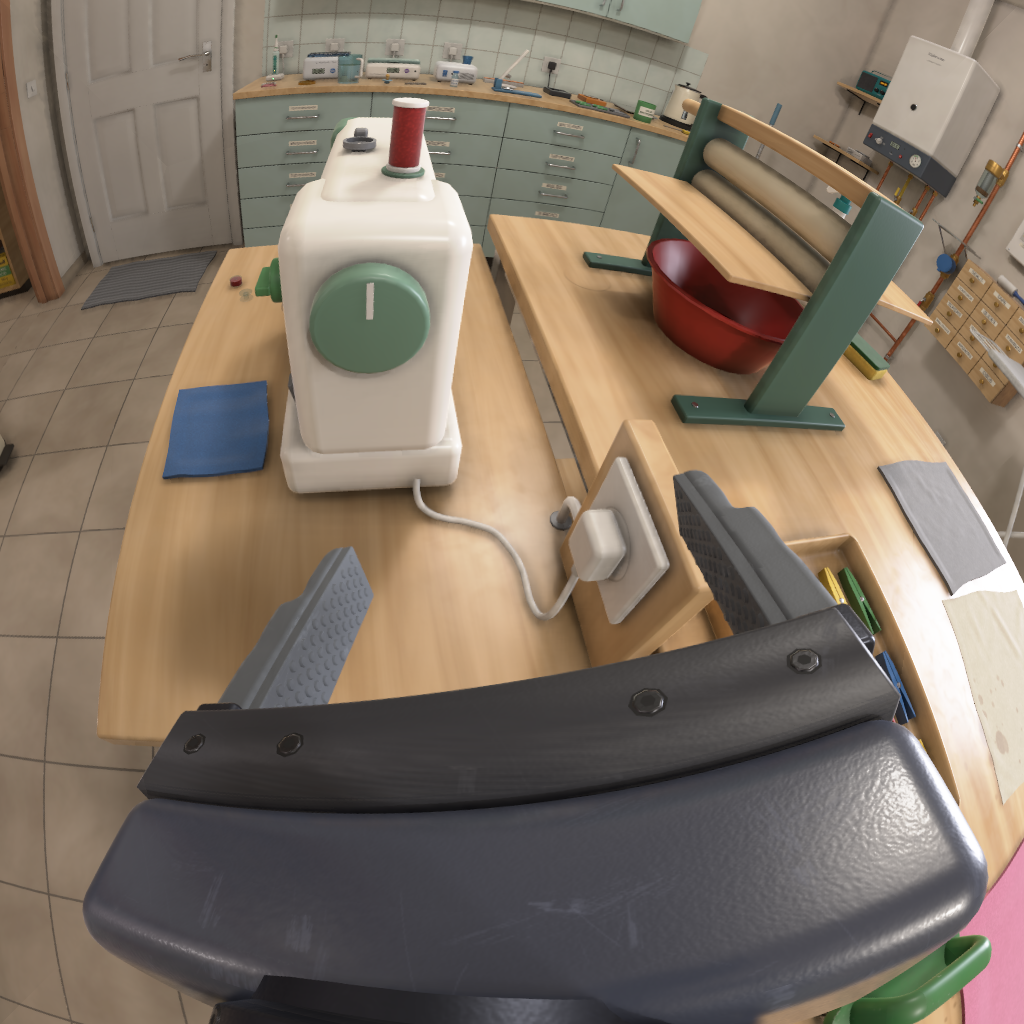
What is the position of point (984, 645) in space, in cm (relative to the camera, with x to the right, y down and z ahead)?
(58.2, 16.4, 42.3)

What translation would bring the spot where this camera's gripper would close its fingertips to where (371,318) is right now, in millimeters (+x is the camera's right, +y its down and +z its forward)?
(-85, -124, 128)

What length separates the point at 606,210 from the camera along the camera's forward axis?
2023 millimetres

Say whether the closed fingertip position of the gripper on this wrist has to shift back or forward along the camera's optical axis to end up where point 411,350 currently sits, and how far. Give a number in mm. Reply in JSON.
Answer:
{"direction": "forward", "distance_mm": 155}

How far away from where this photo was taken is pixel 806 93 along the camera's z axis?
187.3cm

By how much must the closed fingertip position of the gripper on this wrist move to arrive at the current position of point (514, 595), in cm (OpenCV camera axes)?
(0.2, 6.3, 27.5)

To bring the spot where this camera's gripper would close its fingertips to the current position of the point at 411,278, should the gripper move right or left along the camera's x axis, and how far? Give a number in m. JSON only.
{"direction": "left", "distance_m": 0.061}

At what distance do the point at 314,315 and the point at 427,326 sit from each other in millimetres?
70

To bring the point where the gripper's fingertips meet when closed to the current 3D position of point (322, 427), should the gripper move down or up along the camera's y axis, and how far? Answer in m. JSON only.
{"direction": "up", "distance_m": 0.074}

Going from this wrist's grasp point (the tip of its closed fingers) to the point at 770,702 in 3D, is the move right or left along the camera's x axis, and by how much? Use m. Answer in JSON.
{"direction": "right", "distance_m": 0.030}

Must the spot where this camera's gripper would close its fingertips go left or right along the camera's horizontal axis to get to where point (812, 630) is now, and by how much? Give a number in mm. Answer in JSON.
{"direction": "right", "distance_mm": 40}

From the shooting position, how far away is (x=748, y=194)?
510 millimetres

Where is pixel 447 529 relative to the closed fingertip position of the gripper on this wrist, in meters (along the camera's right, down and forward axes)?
(-0.058, 0.007, 0.301)

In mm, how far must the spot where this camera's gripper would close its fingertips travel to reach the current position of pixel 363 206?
248

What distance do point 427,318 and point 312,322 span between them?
70mm

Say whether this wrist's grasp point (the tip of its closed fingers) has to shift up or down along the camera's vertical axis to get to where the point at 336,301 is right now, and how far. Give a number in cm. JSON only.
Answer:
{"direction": "up", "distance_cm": 13.1}

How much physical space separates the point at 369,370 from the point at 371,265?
7.2 cm

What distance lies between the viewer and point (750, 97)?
75.79 inches

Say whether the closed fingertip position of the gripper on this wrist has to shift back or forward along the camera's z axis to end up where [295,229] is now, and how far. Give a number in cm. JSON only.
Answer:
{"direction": "forward", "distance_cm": 9.5}

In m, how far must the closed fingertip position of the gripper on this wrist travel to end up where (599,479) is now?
0.228
